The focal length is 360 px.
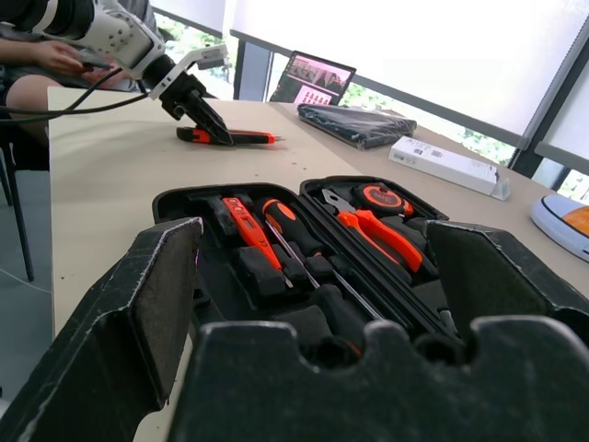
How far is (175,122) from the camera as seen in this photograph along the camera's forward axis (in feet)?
1.824

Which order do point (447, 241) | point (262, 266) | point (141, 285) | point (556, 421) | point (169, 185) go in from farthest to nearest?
1. point (169, 185)
2. point (262, 266)
3. point (447, 241)
4. point (141, 285)
5. point (556, 421)

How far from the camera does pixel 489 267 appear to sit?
0.237ft

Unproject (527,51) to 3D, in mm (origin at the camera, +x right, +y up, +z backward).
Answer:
(499, 350, -754)

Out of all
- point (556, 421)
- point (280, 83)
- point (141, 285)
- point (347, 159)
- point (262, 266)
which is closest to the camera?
point (556, 421)

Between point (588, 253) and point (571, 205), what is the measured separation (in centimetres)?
9.2

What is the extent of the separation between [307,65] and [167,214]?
892 millimetres

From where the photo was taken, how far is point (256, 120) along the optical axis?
26.49 inches

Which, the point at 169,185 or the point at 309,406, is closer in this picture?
the point at 309,406

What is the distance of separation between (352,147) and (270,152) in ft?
0.597

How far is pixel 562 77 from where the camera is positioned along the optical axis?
0.719 metres

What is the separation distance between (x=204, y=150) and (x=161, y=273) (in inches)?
17.12

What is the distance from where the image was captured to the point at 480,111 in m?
0.834

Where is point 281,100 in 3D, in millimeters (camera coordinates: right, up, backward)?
(-28, 372, -1152)

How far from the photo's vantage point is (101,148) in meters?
0.417

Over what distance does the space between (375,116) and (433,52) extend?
1.066 feet

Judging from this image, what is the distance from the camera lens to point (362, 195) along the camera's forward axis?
39.0cm

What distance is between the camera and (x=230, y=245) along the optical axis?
301 millimetres

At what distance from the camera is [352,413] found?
0.040 metres

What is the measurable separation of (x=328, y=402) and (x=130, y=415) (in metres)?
0.040

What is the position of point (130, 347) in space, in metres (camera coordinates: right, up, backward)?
(-0.027, -0.022, -0.061)

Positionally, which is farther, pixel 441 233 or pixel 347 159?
pixel 347 159

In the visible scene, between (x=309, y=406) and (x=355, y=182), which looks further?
(x=355, y=182)
